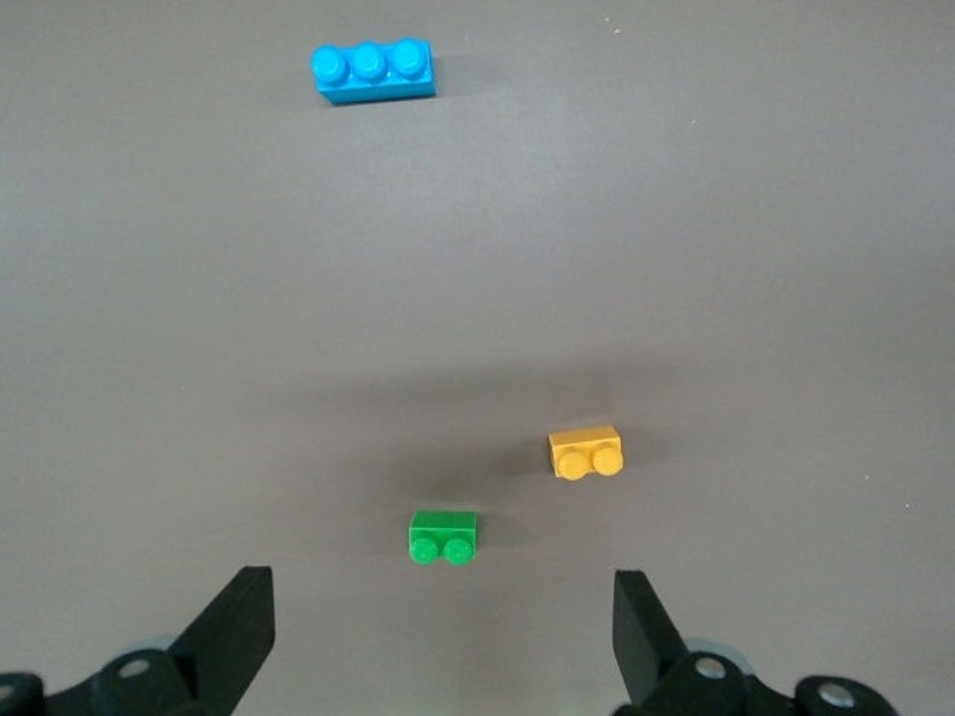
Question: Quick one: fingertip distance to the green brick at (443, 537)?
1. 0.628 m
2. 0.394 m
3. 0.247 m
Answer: 2

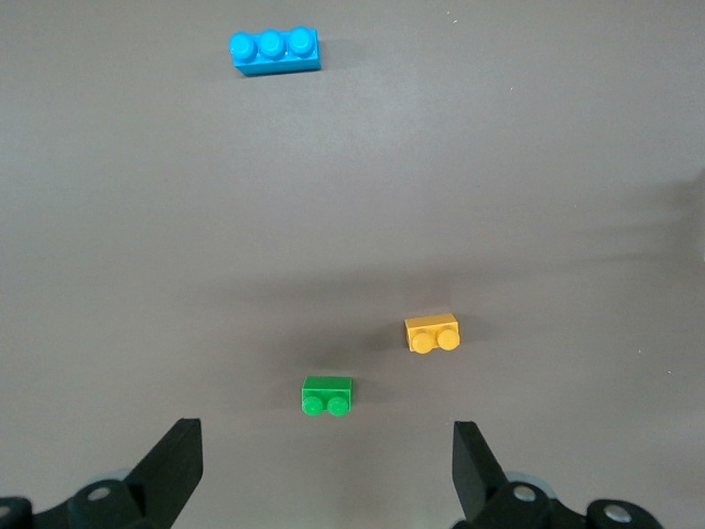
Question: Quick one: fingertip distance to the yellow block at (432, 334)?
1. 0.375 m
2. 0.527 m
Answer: 1

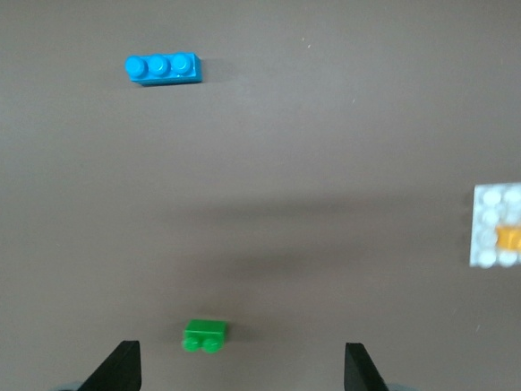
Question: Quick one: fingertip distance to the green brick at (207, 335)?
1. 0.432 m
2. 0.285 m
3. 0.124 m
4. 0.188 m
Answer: 1

